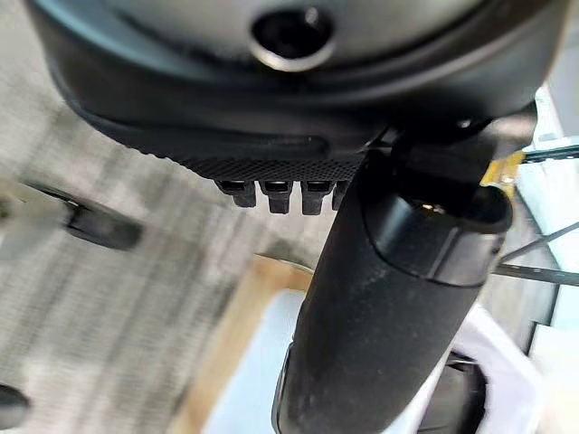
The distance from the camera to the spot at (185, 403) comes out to 570 millimeters.
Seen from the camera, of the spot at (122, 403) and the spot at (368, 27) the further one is the spot at (122, 403).
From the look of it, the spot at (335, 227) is 82 millimeters from the camera.
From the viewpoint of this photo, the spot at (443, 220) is 63 millimeters away.
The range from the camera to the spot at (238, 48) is 45 millimeters.
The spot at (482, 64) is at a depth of 44 millimeters.
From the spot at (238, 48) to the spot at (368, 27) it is 21 millimeters.
